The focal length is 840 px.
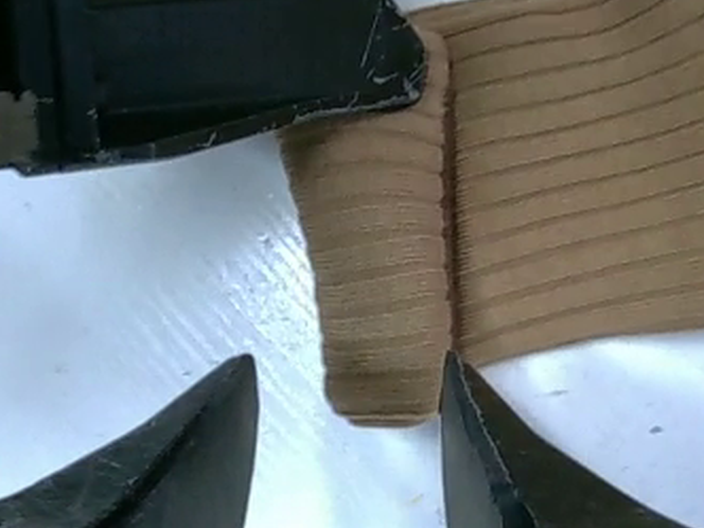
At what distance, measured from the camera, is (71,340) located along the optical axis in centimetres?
21.8

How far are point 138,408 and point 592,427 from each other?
11.1 centimetres

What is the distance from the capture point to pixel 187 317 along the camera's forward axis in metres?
0.21

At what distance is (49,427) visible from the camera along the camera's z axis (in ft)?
0.72

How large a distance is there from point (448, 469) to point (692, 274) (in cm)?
7.0

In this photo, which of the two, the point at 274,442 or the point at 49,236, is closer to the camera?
the point at 274,442

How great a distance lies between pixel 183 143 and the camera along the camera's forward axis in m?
0.13

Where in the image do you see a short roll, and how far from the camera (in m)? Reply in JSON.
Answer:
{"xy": [386, 283], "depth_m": 0.167}

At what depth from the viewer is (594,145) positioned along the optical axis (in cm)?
17.1

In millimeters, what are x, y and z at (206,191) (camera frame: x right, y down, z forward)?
(-35, -18, 205)

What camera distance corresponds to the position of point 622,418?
6.82 inches

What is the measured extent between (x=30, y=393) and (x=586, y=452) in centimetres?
14.3

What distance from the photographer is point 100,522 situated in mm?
78

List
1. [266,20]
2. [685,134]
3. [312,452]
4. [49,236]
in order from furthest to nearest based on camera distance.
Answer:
[49,236]
[312,452]
[685,134]
[266,20]

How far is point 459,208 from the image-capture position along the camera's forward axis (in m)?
0.18

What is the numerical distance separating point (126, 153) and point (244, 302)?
0.08 m

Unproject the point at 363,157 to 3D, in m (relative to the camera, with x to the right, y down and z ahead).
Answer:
(0.002, -0.021, 0.167)

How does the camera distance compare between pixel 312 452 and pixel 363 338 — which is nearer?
pixel 363 338
